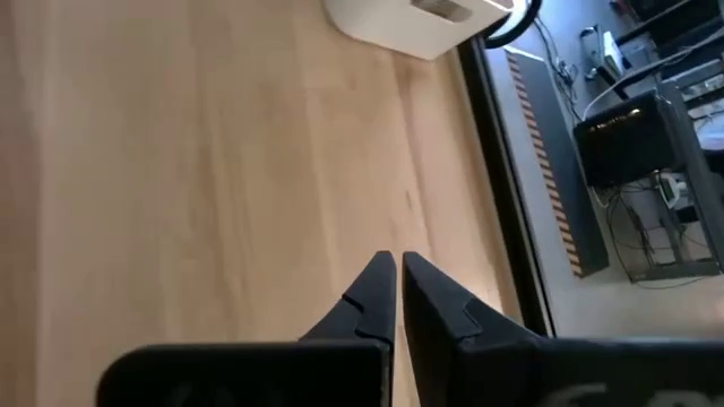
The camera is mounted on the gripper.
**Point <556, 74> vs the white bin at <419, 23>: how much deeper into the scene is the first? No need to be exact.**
That's about 2.40 m.

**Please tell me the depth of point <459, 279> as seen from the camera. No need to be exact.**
0.29 m, roughly.

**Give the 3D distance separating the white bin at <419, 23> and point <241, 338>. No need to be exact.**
roughly 0.25 m

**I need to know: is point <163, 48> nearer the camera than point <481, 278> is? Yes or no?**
yes

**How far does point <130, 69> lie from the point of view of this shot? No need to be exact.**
About 0.19 m from the camera.

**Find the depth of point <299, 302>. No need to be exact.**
0.21 m.

